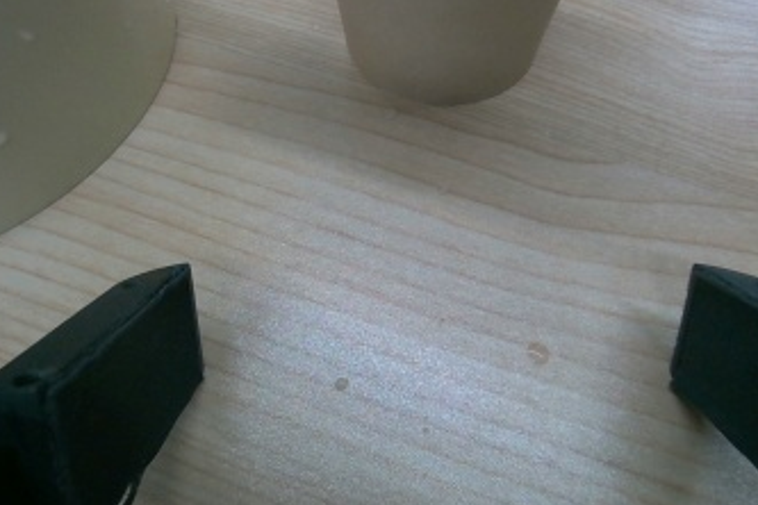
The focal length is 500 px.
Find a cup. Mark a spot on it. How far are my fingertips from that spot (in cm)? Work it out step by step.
Where the fingertips would meet: at (431, 287), depth ~ 11.2 cm
Cup: at (447, 35), depth ~ 10.5 cm
Forward = object depth - fingertip depth = 10.5 - 11.2 = -0.7 cm
Right of the fingertips ~ 0.3 cm
Down from the fingertips ~ -5.4 cm
Straight-line distance = sqrt(forward**2 + right**2 + down**2) = sqrt((-0.7)**2 + 0.3**2 + (-5.4)**2) = 5.5 cm
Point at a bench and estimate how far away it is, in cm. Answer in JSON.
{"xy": [458, 239], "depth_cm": 10.9}
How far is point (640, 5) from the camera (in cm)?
14.4
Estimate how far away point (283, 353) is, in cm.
9.8
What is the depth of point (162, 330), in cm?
7.3
